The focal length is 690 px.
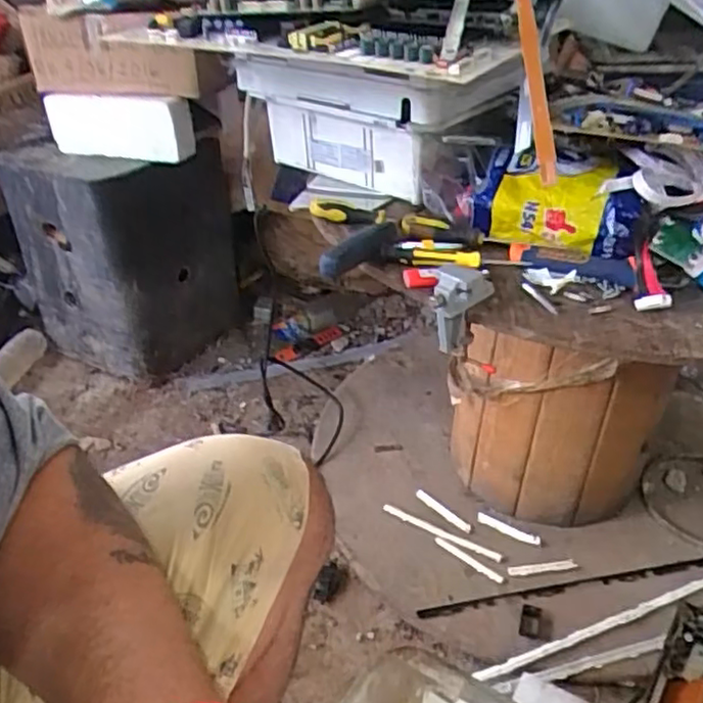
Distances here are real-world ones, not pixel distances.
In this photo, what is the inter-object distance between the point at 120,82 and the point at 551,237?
31.65 inches

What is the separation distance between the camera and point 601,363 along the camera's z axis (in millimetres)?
839

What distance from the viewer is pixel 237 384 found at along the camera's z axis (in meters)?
1.321

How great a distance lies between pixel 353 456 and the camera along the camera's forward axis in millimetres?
1121

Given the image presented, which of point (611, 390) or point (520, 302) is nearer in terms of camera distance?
point (520, 302)

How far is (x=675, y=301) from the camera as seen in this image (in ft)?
2.034

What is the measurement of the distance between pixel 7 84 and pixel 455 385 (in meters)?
1.000

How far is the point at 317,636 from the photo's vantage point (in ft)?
2.996

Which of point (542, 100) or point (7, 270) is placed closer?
point (542, 100)

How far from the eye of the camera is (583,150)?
68.8 centimetres

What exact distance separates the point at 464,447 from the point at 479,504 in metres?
0.090

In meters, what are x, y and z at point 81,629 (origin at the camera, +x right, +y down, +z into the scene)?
(-0.123, 0.127, 0.313)

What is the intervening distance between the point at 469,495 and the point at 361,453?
188mm

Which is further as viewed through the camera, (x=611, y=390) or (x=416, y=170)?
(x=611, y=390)

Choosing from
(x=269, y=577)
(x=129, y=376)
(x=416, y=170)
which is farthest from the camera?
(x=129, y=376)

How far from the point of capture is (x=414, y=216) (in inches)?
27.92

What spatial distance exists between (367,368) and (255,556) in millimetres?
921

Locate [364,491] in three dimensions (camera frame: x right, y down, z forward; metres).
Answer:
(0.020, 0.218, 1.066)

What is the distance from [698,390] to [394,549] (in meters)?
0.686

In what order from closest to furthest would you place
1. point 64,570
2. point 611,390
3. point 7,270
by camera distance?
point 64,570 → point 611,390 → point 7,270

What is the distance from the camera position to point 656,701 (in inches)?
18.48

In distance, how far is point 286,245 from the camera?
145.8 centimetres

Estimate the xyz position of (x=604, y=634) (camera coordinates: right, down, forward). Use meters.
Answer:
(0.321, 0.358, 0.870)
